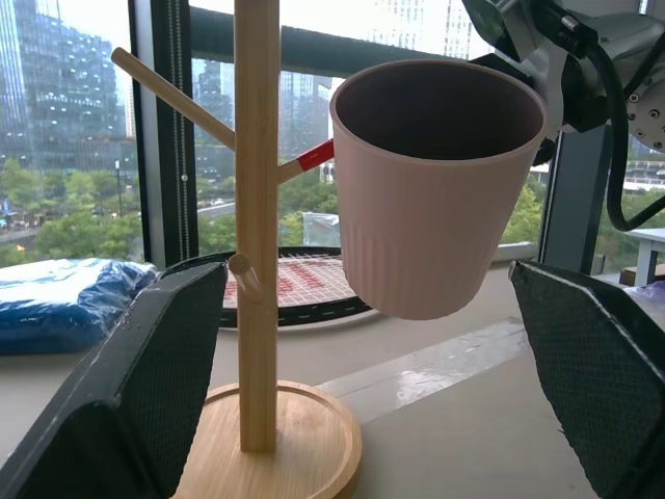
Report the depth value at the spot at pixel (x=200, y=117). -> 18.2 cm
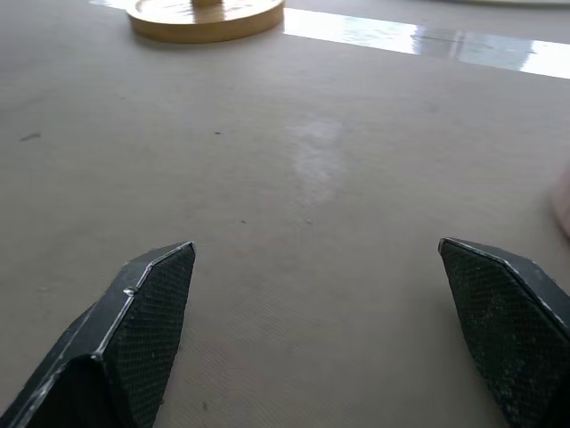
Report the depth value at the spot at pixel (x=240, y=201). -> 13.4 cm
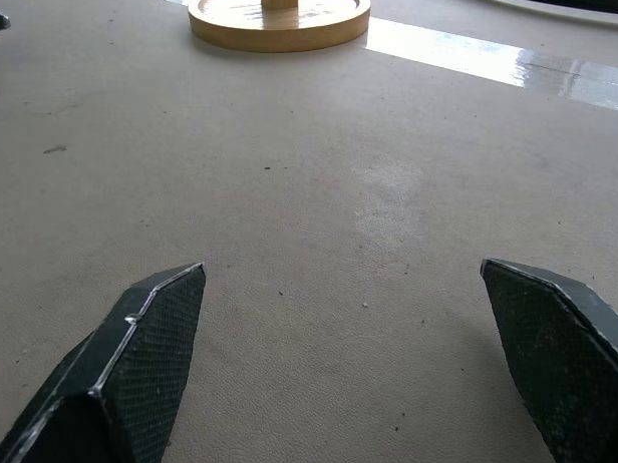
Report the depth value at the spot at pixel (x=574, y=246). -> 12.2 cm
